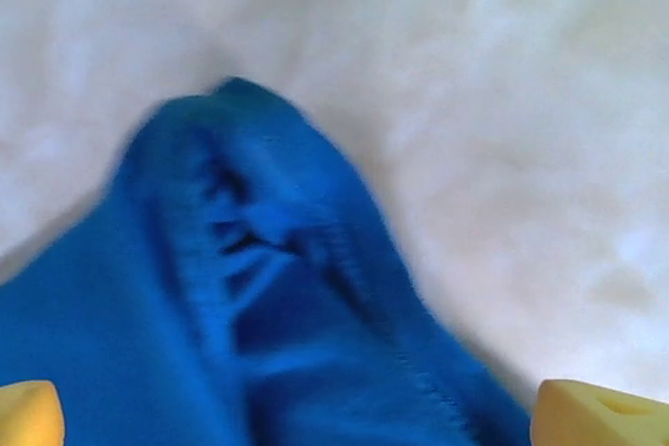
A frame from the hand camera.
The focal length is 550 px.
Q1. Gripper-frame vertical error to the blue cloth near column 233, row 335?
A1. 0.043 m down

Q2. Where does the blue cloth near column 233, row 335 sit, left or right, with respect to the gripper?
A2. Left

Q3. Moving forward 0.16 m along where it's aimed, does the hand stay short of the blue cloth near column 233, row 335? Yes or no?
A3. No

